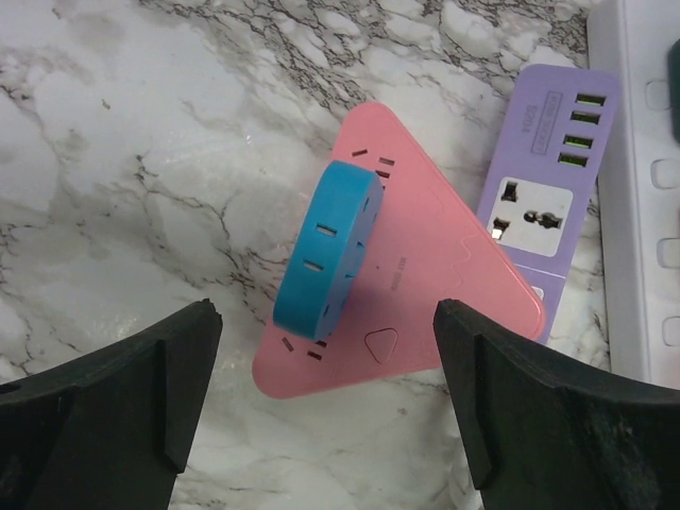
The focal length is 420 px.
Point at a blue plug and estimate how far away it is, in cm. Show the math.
Location: (327, 247)
Opposite edges: (299, 336), (359, 167)
Apparent size = √((359 - 299)² + (336 - 167)²) = 179 px
True size ≈ 6.1 cm
Depth = focal length · true size / apparent size = 420 · 6.1 / 179 = 14.3 cm
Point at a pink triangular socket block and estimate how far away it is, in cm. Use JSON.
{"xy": [425, 287], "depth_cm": 18.3}
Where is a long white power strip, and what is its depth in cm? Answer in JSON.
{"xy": [639, 159], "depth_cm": 21.6}
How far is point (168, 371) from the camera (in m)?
0.111
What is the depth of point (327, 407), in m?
0.231
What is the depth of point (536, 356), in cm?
9.2
